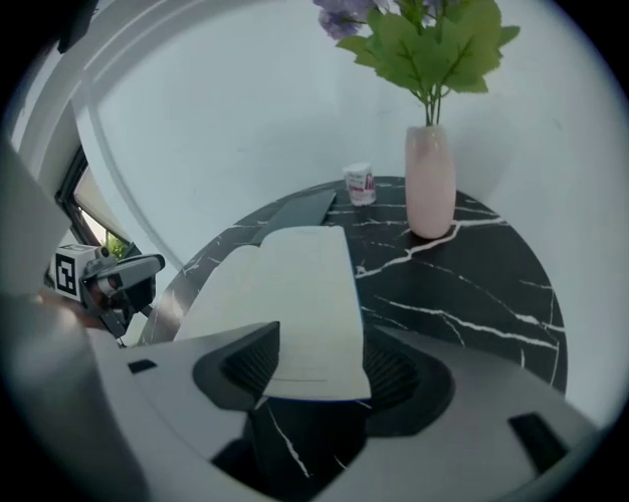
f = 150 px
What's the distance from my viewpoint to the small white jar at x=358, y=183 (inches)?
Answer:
10.2
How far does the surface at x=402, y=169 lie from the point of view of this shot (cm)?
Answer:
34.3
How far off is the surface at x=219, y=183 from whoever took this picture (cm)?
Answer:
51.0
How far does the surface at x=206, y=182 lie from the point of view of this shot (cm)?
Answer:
49.2
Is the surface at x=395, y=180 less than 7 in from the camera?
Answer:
No
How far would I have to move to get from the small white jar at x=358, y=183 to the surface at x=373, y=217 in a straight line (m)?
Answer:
0.073
